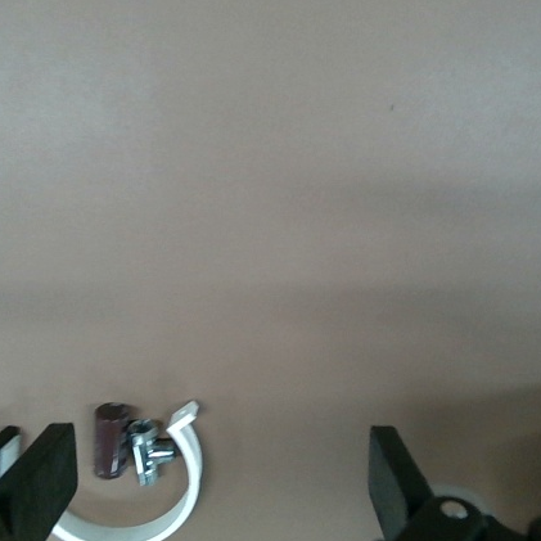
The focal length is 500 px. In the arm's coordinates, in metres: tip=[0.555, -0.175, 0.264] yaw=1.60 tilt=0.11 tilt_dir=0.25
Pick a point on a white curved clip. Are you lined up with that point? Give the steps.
White curved clip: pixel (90, 536)
Where the gripper would land: (233, 277)
Error right in the image ≈ -0.142 m
Error up in the image ≈ -0.246 m
Image right, in the arm's axes = (cos(yaw), sin(yaw)) = (cos(1.60), sin(1.60)) = (-0.029, 1.000)
Image up, in the arm's axes = (-sin(yaw), cos(yaw)) = (-1.000, -0.029)
Move = error right * image right + error up * image up = -0.142 * (-0.029, 1.000) + (-0.246) * (-1.000, -0.029) = (0.250, -0.135) m
Target = tip + move = (0.555, -0.175) + (0.250, -0.135) = (0.805, -0.310) m
Length of the move = sqrt(0.250^2 + (-0.135)^2) = 0.284 m
Lined up (within 0.02 m)? 0.284 >= 0.02, so no
